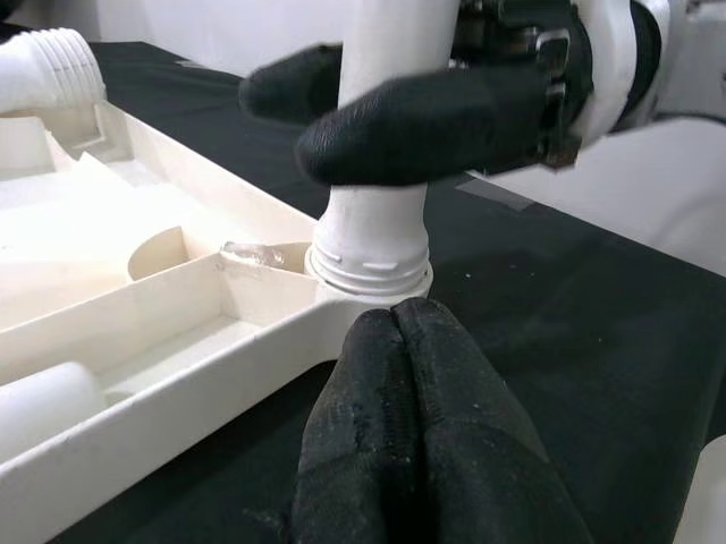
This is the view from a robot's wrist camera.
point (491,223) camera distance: 37.4 centimetres
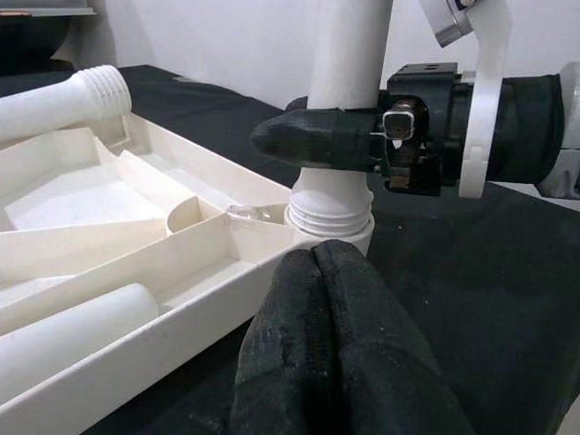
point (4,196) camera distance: 32.3 centimetres
